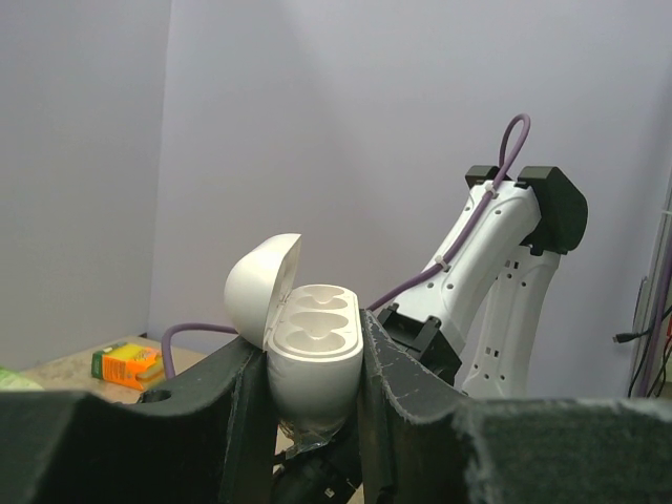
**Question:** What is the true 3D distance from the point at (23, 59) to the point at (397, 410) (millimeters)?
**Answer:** Approximately 838 mm

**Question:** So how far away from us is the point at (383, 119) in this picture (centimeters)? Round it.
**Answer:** Approximately 80 cm

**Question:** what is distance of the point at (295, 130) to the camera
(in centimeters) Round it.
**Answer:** Approximately 85 cm

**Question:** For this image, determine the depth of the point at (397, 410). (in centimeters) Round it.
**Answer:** Approximately 7 cm

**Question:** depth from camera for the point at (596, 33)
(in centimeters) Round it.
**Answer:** Approximately 68 cm

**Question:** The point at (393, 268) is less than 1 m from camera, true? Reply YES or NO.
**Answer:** YES

